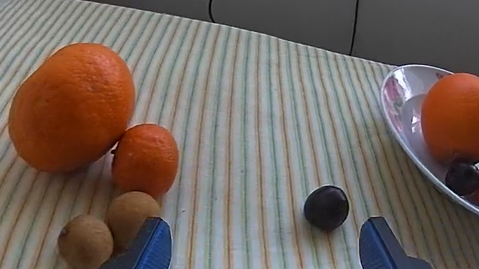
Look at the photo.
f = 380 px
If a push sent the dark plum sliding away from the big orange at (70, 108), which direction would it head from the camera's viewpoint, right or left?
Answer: right
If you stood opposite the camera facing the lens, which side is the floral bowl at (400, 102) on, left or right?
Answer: left
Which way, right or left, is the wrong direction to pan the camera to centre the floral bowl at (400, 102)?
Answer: left
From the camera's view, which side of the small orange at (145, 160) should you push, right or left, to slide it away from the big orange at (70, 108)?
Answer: left
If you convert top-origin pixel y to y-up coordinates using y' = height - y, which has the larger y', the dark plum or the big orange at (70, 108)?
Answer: the big orange
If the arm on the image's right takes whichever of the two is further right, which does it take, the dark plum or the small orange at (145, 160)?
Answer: the dark plum
